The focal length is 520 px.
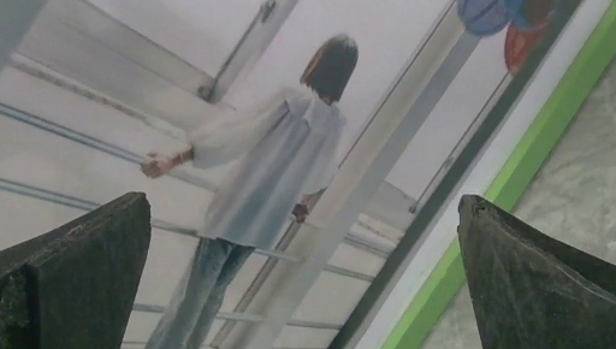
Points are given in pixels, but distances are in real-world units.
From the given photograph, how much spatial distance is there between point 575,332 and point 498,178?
0.260 m

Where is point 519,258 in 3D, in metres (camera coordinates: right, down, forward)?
(0.041, 0.016, 0.101)

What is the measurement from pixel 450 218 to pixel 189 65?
198 mm

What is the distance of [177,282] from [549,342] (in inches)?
6.96

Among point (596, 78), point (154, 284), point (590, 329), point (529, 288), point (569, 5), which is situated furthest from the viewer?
point (596, 78)

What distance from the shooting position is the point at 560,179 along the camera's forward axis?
0.317 m

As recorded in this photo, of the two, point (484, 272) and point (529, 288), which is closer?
point (529, 288)

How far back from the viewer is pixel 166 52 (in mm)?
191

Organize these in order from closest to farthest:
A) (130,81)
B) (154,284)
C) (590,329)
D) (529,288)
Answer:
(590,329)
(529,288)
(130,81)
(154,284)

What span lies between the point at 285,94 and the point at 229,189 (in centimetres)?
4.8

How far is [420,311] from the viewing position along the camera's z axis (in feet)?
1.073

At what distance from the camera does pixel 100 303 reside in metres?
0.120

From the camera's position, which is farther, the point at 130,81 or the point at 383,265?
the point at 383,265

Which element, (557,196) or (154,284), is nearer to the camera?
(154,284)

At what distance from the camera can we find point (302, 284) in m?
0.281

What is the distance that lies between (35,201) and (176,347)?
0.100m

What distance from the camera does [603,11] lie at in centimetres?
30.7

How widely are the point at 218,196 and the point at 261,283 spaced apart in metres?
0.060

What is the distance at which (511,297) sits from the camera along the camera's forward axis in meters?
0.106

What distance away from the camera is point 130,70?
18.7 centimetres

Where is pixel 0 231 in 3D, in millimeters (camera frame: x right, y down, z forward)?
(-110, 20, 190)

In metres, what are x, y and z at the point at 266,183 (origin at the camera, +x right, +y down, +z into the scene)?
(-0.019, 0.004, 0.235)

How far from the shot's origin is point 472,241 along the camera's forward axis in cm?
13.4
